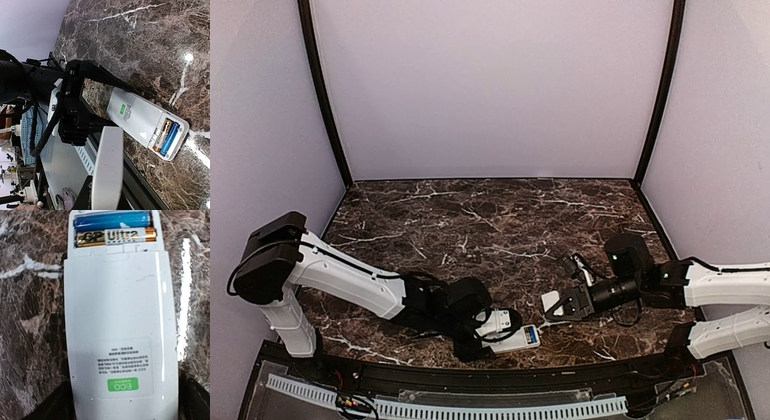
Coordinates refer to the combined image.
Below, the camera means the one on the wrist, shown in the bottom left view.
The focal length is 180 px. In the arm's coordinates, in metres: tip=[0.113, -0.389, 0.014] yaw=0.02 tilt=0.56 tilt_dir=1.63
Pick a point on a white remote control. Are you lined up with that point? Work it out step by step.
White remote control: pixel (118, 325)
Where the gripper would land: (128, 390)
Offset right in the picture ≈ -0.004 m
Offset up in the picture ≈ 0.038 m
Picture right, in the arm's axes = (cos(yaw), sin(yaw)) = (cos(0.02), sin(0.02)) = (1.000, 0.020)
Picture up, in the arm's axes = (-sin(yaw), cos(yaw)) = (-0.020, 1.000)
Move = offset right × picture right + offset up × picture up = -0.004 × (1.000, 0.020) + 0.038 × (-0.020, 1.000) = (-0.005, 0.038) m
Goal = tip + move = (0.113, -0.389) + (-0.005, 0.038) = (0.108, -0.351) m
Distance to move = √((-0.005)² + 0.038²) = 0.038 m
Lined up (within 0.02 m)? 0.038 ≥ 0.02, so no
